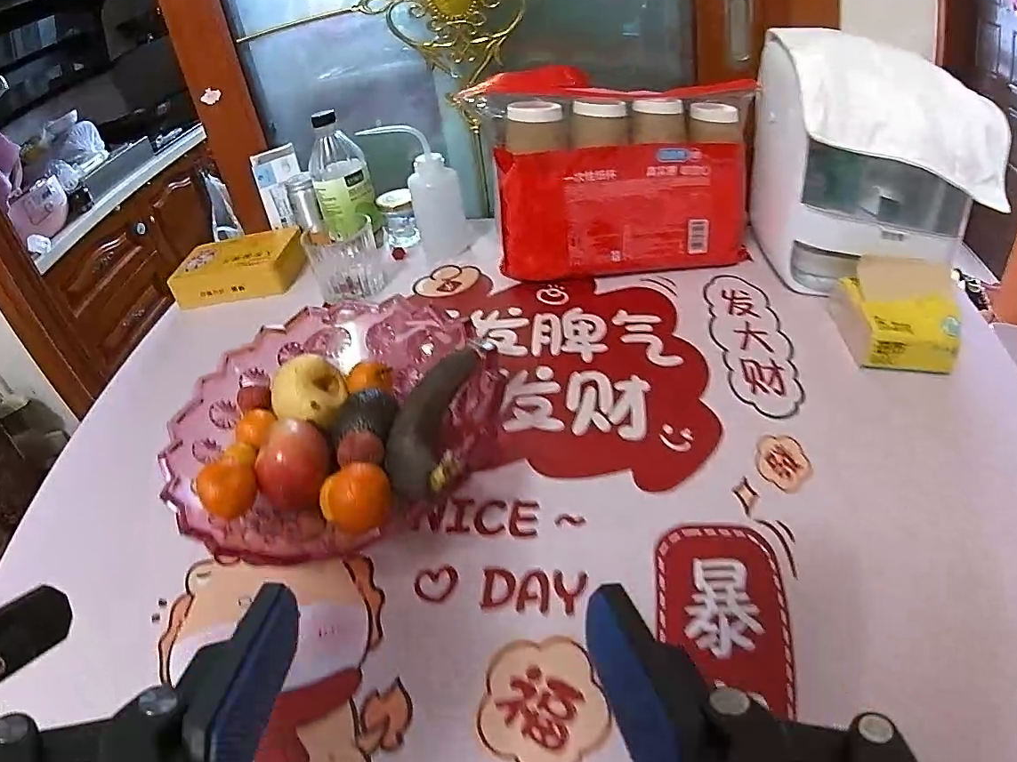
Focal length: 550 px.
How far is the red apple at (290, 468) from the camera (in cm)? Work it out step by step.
Physical size ≈ 6.8 cm
Edges: (277, 508), (307, 422)
Size in the image = √((307 - 277)² + (508 - 422)²) = 91 px
Depth = focal length · physical size / size in the image = 550 · 6.8 / 91 = 41.1 cm
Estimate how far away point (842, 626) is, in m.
0.280
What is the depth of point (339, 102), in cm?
63.4
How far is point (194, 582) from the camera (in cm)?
39.5
